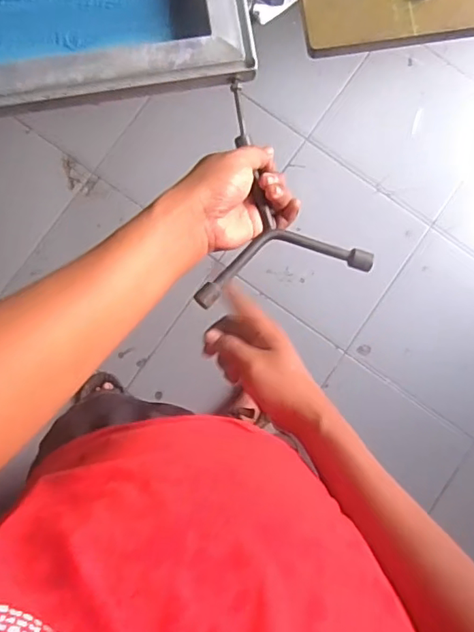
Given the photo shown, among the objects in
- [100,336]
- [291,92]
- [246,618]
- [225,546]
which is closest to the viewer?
[246,618]

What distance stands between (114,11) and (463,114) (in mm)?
1224

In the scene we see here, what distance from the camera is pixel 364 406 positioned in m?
1.375

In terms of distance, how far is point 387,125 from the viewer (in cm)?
144.7

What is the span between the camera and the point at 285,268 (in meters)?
1.413

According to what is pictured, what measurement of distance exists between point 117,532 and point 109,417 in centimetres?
37.1

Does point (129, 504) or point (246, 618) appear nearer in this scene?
point (246, 618)

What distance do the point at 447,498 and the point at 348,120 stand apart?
3.379ft

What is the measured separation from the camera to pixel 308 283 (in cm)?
140.9

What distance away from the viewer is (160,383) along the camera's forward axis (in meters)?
1.410

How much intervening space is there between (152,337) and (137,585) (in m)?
1.156

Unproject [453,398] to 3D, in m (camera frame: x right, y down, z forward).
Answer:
(0.573, 0.215, 1.440)

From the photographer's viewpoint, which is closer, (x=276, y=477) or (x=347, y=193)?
(x=276, y=477)

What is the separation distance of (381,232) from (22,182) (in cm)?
94.9

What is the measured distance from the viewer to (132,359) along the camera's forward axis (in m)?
1.401

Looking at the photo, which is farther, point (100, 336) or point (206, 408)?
point (206, 408)

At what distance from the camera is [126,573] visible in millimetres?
268

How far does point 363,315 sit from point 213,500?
1154 mm

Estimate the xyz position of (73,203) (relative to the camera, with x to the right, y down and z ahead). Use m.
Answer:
(-0.435, -0.301, 1.453)

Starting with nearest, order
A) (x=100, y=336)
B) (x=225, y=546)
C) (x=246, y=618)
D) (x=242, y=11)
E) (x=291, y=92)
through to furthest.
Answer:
(x=246, y=618) < (x=225, y=546) < (x=100, y=336) < (x=242, y=11) < (x=291, y=92)

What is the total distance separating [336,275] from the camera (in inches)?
55.40

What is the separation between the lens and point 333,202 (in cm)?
143.4

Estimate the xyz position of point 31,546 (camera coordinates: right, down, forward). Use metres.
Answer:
(-0.112, 0.125, 0.306)
